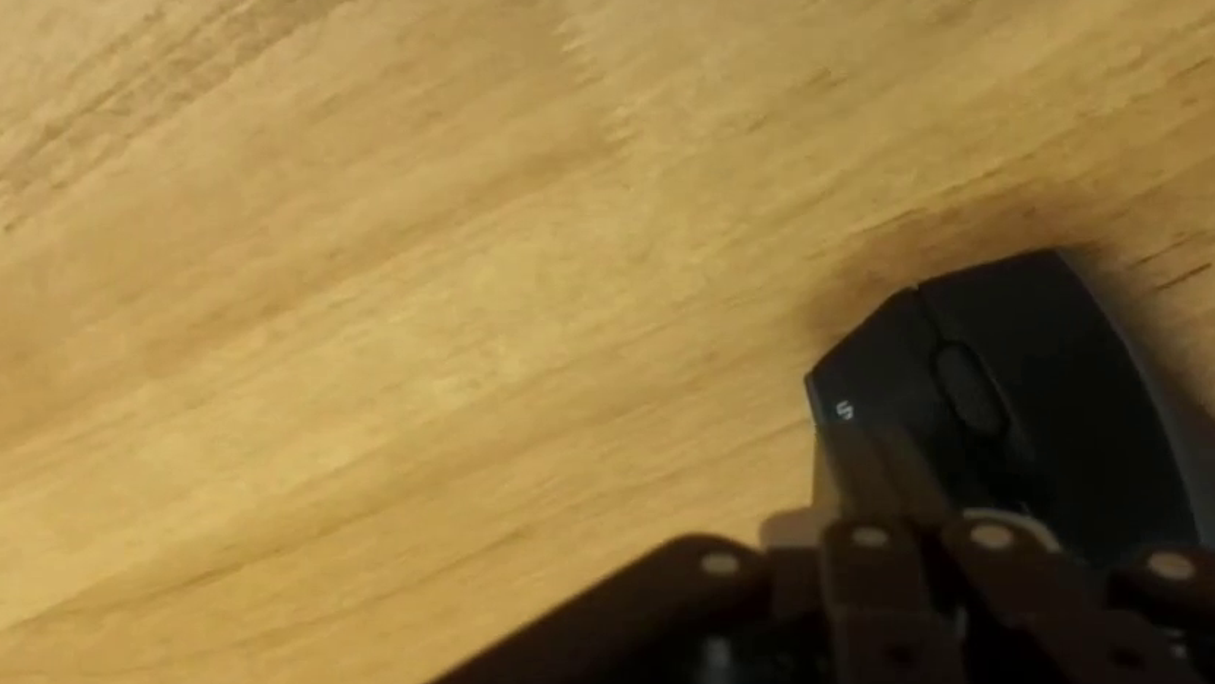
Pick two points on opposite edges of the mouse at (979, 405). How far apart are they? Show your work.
True size ≈ 7.3 cm
Opposite edges: (809, 401), (1206, 411)
Apparent size = √((1206 − 809)² + (411 − 401)²) = 397 px
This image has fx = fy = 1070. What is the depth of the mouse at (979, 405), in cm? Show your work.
Distance from the camera = focal length × true size ÷ apparent size = 1070 × 7.3 ÷ 397 = 19.7 cm
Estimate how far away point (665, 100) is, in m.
0.21
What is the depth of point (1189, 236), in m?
0.20
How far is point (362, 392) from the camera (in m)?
0.24
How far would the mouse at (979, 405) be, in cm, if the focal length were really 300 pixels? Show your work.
Distance from the camera = focal length × true size ÷ apparent size = 300 × 7.3 ÷ 397 = 5.5 cm
